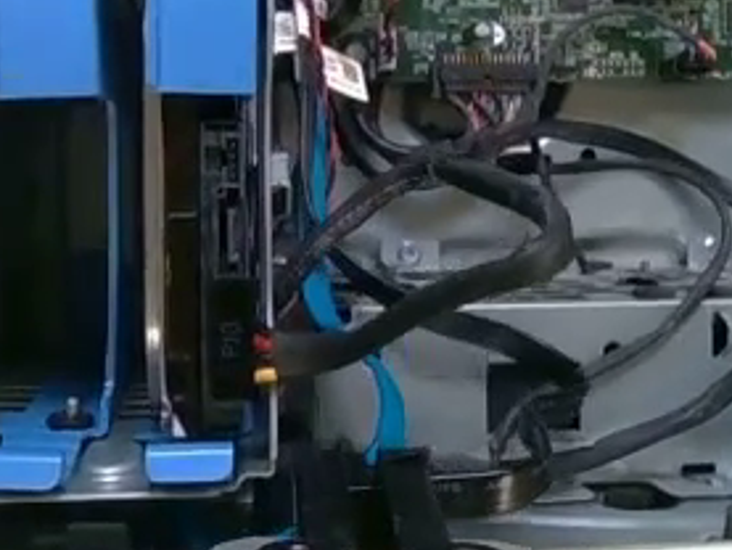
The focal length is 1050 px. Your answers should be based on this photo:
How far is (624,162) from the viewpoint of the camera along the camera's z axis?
0.36 m

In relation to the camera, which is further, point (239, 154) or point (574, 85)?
point (574, 85)

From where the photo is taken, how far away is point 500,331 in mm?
258

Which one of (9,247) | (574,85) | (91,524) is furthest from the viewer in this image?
(574,85)

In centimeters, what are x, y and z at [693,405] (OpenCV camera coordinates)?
(7.9, 3.1, 26.6)

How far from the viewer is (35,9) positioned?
185mm

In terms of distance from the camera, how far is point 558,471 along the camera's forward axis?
0.842 ft

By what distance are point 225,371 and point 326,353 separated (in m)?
0.02

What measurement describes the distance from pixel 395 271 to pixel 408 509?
0.22 m

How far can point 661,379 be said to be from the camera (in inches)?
10.69

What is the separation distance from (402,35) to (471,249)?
7.4 cm

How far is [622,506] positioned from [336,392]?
0.07 metres

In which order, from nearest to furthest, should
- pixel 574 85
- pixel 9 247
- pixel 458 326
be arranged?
pixel 458 326 < pixel 9 247 < pixel 574 85

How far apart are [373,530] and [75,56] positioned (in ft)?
0.34

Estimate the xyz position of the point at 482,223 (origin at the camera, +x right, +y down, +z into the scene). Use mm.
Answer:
(38, -18, 352)

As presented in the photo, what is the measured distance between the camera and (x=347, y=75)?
285mm

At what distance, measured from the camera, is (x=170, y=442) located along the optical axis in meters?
0.19

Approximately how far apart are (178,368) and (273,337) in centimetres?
2.0

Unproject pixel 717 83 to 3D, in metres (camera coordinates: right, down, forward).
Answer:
(0.119, -0.065, 0.361)

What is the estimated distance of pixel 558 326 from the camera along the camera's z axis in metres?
0.27

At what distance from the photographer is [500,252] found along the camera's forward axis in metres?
0.35

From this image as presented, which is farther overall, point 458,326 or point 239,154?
point 458,326
